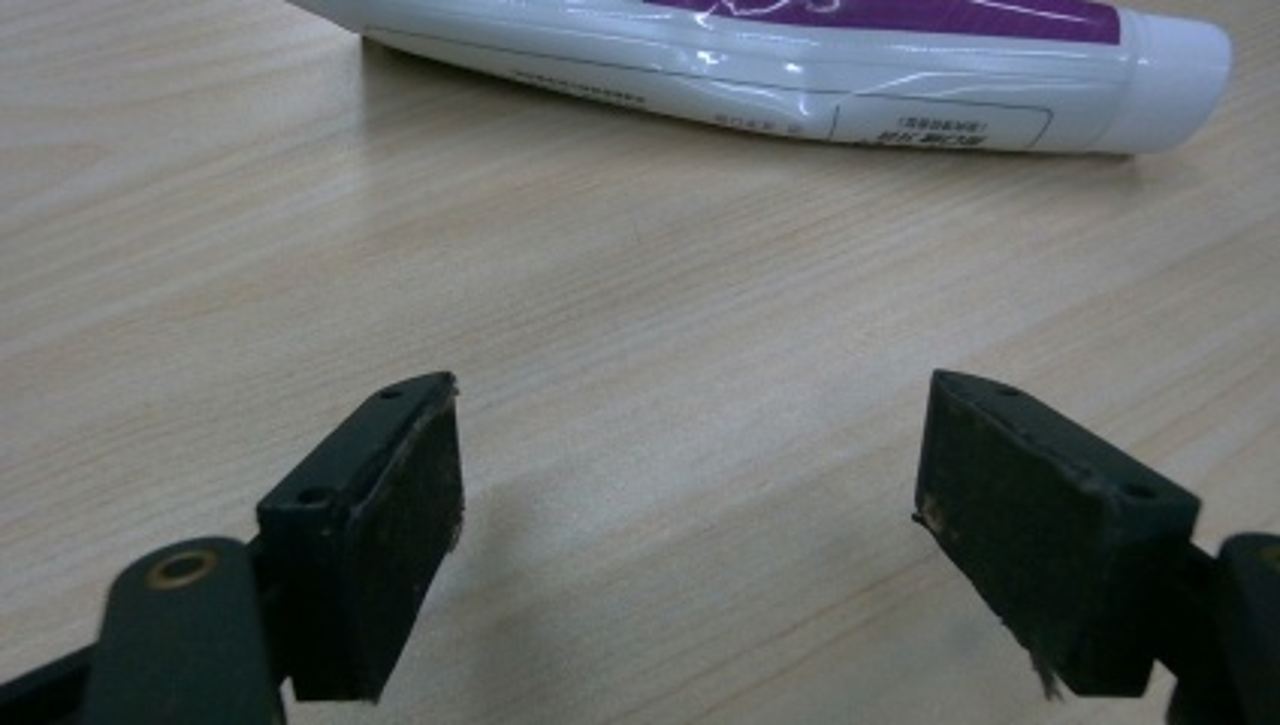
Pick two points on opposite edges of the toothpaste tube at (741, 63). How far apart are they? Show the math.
True span ~ 18.6 cm
Opposite edges: (401, 50), (1227, 83)
Span in the image = sqrt((1227 - 401)**2 + (83 - 50)**2) = 827 px
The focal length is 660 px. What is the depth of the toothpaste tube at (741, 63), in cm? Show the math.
Distance from the camera = focal length * true span / span in the image = 660 * 18.6 / 827 = 14.8 cm
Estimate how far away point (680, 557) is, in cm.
11.5
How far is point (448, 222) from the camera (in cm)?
14.5
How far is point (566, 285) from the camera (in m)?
0.14
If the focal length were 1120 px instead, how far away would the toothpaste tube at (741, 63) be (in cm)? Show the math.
Distance from the camera = focal length * true span / span in the image = 1120 * 18.6 / 827 = 25.2 cm
